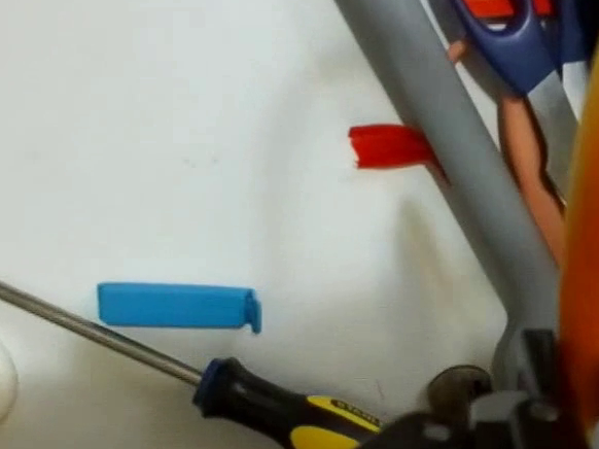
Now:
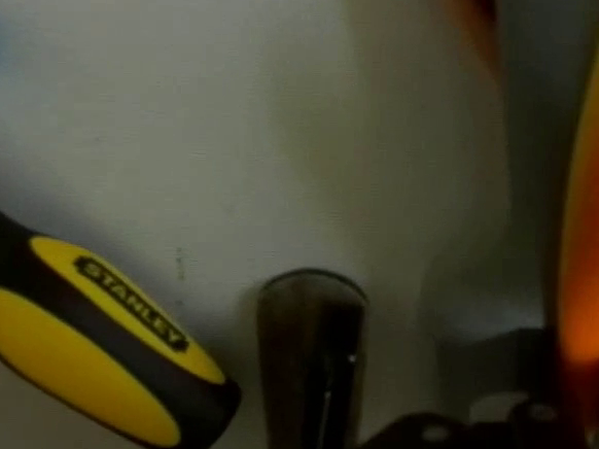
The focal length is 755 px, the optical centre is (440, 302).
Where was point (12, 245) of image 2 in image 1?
[301, 403]
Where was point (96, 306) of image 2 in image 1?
[349, 420]
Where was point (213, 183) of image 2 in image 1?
[386, 338]
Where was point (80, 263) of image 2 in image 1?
[334, 402]
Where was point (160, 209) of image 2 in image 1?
[362, 362]
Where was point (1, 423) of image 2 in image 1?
out of view
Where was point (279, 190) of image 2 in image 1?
[422, 328]
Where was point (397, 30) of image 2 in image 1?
[457, 225]
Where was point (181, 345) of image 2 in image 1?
hidden
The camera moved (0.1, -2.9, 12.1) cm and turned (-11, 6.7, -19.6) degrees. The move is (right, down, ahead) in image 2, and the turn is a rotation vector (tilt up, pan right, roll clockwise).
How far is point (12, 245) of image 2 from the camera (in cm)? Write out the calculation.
Same point in image 1: (301, 403)
Lens distortion: small
Corrected for the turn = (301, 403) rotated by (11, -6.7, 19.6) degrees = (207, 192)
Disparity in x = 207 − 12 = 195 px
Pixels from centre = 207 − 440 = -233 px
Depth = (focal length × move right − pixels from centre × move ahead) ÷ disparity = (755 × 0.1 − (-233) × 12.1) ÷ 195 = (75.5 − (-2819.3)) ÷ 195 = 2894.8 ÷ 195 = 14.8 cm
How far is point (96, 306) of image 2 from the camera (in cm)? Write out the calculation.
Same point in image 1: (349, 420)
Lens distortion: small
Corrected for the turn = (349, 420) rotated by (11, -6.7, 19.6) degrees = (250, 225)
Disparity in x = 250 − 96 = 154 px
Pixels from centre = 250 − 440 = -190 px
Depth = (focal length × move right − pixels from centre × move ahead) ÷ disparity = (755 × 0.1 − (-190) × 12.1) ÷ 154 = (75.5 − (-2299)) ÷ 154 = 2374.5 ÷ 154 = 15.4 cm
